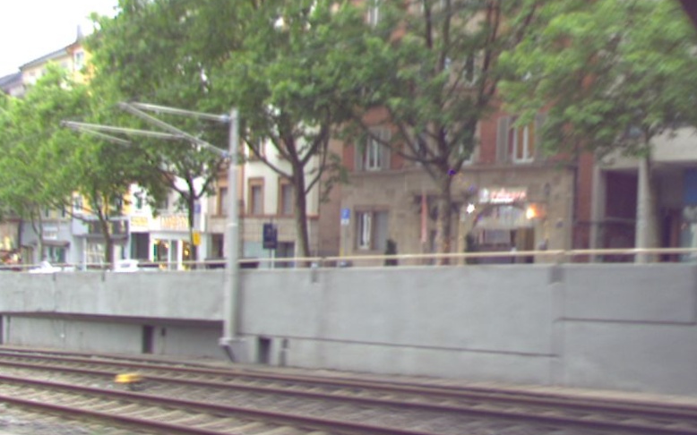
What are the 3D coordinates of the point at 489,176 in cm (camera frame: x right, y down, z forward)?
(613, -169, 3834)

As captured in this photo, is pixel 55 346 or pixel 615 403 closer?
pixel 615 403

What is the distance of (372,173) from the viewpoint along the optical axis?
1878 inches

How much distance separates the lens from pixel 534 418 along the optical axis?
40.1 ft

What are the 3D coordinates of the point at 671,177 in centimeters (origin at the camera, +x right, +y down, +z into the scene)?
(1339, -167, 3592)

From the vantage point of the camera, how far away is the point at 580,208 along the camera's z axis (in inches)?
1403

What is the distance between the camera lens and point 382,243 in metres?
44.6

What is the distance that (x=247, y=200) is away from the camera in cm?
5474

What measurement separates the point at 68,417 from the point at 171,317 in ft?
27.9

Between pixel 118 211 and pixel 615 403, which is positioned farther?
pixel 118 211

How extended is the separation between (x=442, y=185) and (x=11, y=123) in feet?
143

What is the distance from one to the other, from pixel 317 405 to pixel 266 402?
4.45 ft

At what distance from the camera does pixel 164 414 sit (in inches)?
545

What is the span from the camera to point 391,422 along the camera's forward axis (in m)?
12.3

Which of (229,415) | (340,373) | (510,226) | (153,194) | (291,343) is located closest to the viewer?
(229,415)

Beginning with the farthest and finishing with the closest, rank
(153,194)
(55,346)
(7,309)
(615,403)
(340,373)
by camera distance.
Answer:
1. (153,194)
2. (7,309)
3. (55,346)
4. (340,373)
5. (615,403)

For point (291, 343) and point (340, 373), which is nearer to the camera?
point (340, 373)

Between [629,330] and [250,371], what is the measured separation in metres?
10.3

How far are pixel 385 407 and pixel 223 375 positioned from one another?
24.9 ft

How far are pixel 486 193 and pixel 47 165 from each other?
24.0m

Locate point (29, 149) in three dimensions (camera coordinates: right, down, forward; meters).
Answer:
(-18.35, -3.74, 55.84)

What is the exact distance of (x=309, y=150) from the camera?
141ft

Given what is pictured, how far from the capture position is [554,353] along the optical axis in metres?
14.3
